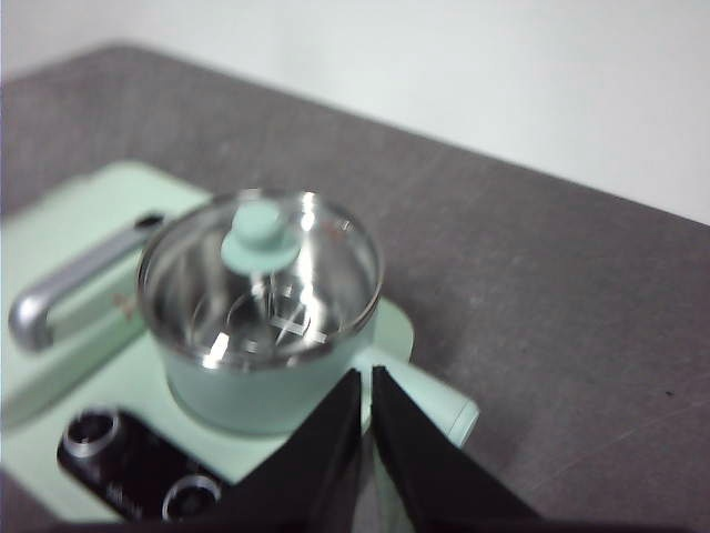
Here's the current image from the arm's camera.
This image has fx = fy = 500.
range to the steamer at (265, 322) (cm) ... 35.3
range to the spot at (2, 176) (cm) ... 61.2
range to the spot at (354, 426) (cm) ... 10.0
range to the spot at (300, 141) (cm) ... 71.8
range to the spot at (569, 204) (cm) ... 64.2
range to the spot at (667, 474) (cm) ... 39.1
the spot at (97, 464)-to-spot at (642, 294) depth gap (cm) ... 22.2
